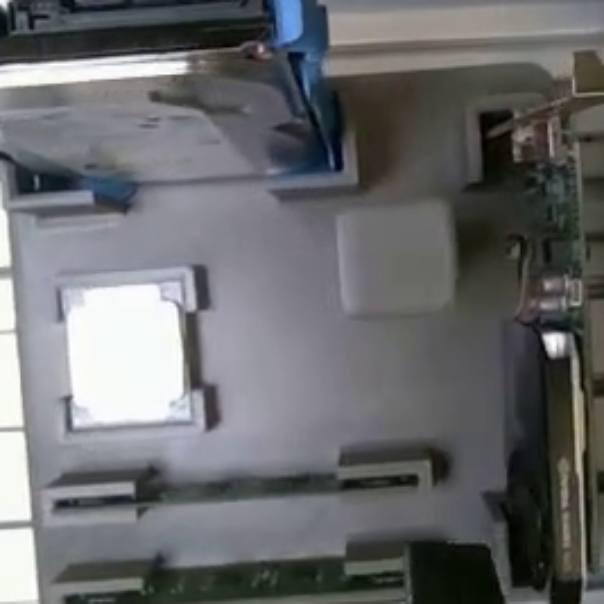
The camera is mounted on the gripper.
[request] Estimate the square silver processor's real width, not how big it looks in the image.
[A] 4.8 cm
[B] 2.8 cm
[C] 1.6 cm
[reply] [A] 4.8 cm
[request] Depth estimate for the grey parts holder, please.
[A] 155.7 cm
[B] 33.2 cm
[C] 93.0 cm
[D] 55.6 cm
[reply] [B] 33.2 cm
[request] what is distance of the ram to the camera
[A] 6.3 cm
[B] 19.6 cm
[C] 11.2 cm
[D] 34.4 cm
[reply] [D] 34.4 cm
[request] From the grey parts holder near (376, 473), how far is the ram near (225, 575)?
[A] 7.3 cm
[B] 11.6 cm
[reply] [A] 7.3 cm
